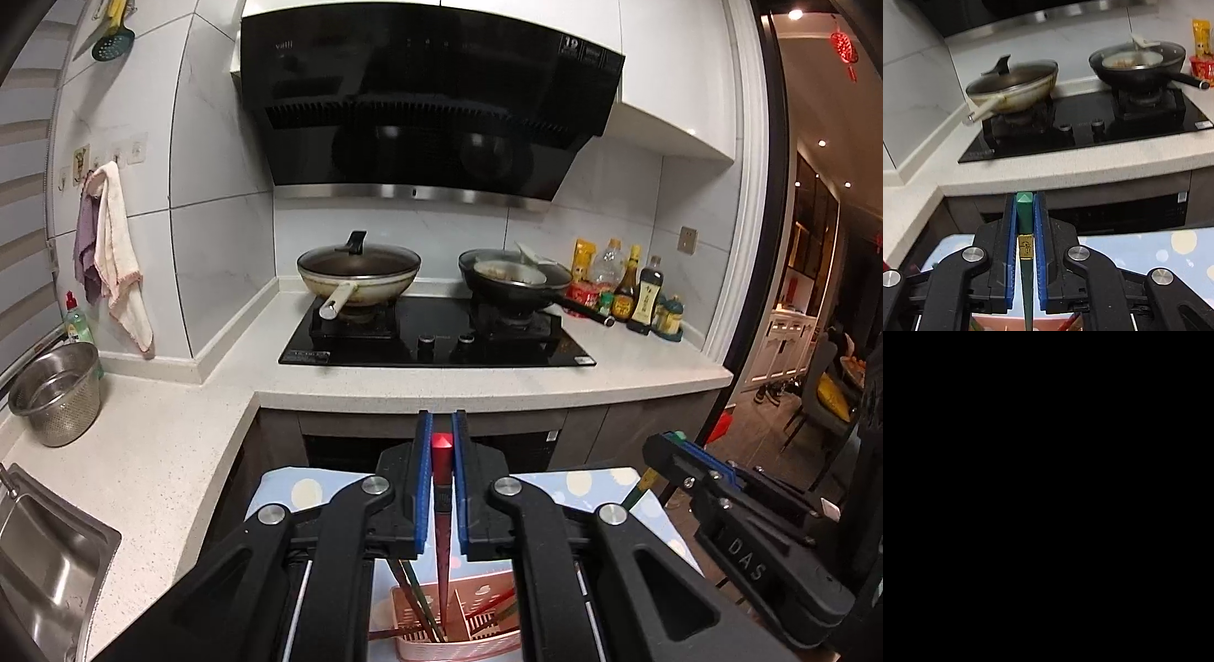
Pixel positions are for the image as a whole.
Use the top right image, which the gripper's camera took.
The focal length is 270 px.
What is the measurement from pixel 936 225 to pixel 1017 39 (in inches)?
31.53

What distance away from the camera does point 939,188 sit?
71.4cm

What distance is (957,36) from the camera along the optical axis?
3.248 ft

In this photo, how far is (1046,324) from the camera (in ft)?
0.881

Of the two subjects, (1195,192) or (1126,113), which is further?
(1126,113)

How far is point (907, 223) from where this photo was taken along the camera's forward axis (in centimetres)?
58.5

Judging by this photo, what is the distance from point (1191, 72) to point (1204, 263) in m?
0.860

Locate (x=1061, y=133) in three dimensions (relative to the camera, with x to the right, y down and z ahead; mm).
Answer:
(39, -91, 761)

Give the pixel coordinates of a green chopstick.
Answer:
(1026, 278)

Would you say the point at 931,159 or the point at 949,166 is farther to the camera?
the point at 931,159

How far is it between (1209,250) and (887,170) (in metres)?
0.869

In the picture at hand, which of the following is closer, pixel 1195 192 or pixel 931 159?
pixel 1195 192

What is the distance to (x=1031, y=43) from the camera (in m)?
1.040

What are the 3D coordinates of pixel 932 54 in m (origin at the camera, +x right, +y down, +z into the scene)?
(-0.468, -0.443, 0.950)

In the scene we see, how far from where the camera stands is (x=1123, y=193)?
2.193 feet

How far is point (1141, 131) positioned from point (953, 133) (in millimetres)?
709

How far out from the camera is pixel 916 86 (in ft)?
2.792

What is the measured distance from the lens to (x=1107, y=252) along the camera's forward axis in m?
0.480
